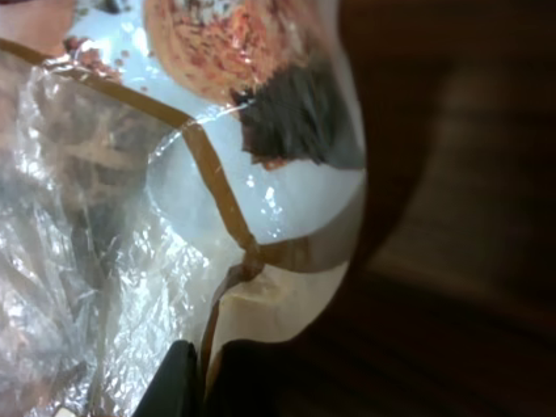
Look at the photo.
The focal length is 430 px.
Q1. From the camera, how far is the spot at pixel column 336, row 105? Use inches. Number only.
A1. 2.9

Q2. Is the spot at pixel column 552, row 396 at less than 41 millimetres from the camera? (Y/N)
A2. N

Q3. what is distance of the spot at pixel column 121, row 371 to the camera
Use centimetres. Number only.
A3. 10.6

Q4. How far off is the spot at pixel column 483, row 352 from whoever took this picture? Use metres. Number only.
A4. 0.073

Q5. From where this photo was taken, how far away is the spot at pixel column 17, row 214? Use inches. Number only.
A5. 4.4

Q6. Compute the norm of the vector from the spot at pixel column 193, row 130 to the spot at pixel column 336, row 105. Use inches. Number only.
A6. 1.2

